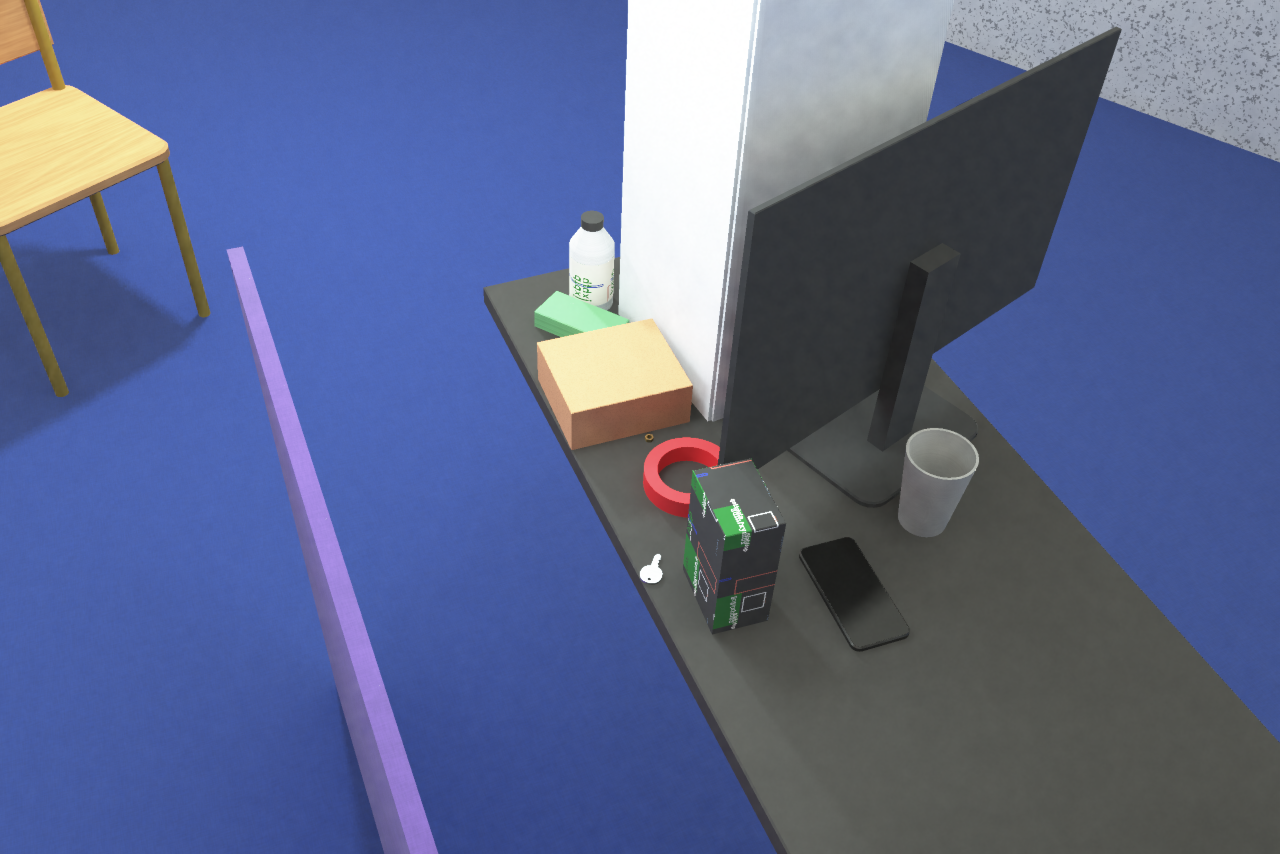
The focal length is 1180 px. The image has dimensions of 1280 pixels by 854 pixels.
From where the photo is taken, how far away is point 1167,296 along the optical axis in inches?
121.01

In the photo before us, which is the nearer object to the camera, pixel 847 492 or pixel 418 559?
pixel 847 492

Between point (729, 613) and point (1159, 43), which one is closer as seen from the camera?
point (729, 613)

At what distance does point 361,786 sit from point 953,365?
1669 millimetres

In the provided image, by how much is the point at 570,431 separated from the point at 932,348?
1.428 ft

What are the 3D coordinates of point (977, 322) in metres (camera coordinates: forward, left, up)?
(1.486, -0.424, 0.131)

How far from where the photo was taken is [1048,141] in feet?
4.38

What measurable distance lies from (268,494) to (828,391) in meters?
1.53

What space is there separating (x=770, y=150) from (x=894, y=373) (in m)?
0.30

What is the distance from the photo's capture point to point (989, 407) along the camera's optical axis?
2741 millimetres

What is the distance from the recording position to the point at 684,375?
144.5 centimetres

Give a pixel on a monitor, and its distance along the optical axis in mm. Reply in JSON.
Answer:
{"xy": [890, 273], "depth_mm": 1250}

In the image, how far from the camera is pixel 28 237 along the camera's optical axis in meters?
3.07

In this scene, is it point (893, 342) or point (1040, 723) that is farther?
point (893, 342)

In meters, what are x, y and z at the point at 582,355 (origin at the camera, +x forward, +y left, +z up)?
(1.465, 0.071, 0.089)

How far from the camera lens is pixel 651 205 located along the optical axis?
1.43m

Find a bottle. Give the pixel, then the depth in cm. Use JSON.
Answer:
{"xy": [592, 262], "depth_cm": 156.1}

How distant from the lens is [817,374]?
1265 mm

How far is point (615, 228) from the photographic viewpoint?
3.20m
